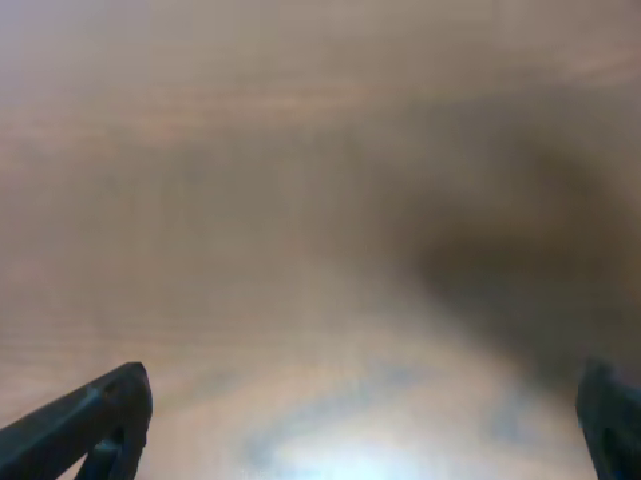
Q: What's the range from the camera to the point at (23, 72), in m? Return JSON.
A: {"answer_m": 0.431}
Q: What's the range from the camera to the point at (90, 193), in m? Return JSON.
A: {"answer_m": 0.357}
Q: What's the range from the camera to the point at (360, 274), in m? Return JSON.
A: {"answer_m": 0.274}
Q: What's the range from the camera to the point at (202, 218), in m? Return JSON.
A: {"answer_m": 0.321}
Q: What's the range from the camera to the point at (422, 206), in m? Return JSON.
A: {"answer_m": 0.278}
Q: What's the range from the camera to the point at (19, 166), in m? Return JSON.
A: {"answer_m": 0.389}
